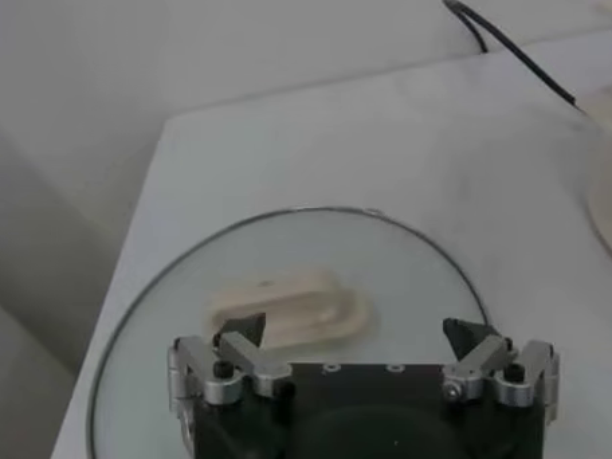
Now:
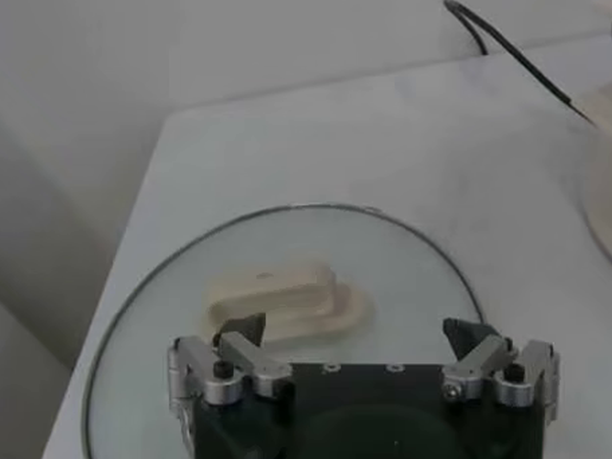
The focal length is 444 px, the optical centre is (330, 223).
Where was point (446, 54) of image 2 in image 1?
[446, 53]
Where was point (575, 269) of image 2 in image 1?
[580, 270]
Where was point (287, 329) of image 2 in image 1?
[292, 335]
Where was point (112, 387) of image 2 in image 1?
[116, 395]
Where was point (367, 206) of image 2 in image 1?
[369, 208]
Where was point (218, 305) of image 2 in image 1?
[221, 312]
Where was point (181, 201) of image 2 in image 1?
[183, 206]
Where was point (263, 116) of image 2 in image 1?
[264, 118]
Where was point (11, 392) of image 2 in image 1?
[16, 398]
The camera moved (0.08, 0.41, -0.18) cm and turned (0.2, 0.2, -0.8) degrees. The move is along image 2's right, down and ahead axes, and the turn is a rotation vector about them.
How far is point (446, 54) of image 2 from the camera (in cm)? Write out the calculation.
In image 1: (446, 53)
Lens distortion: small
Corrected for the turn = (446, 53) rotated by (-0.2, -0.2, 0.8) degrees = (447, 57)
Disparity in y = 57 - 54 = 3 px, too small to triangulate
Estimated depth ≈ 59.5 cm
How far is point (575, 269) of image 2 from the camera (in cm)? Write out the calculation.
In image 1: (580, 270)
Lens distortion: small
Corrected for the turn = (580, 270) rotated by (-0.2, -0.2, 0.8) degrees = (577, 275)
Disparity in y = 275 - 269 = 6 px, too small to triangulate
Estimated depth ≈ 32.1 cm
